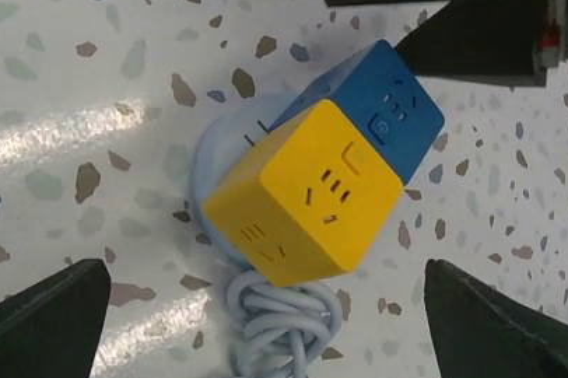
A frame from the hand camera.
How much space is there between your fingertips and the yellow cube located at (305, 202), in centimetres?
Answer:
roughly 8.0cm
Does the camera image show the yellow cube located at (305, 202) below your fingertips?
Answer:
no
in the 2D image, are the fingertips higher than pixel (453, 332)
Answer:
yes
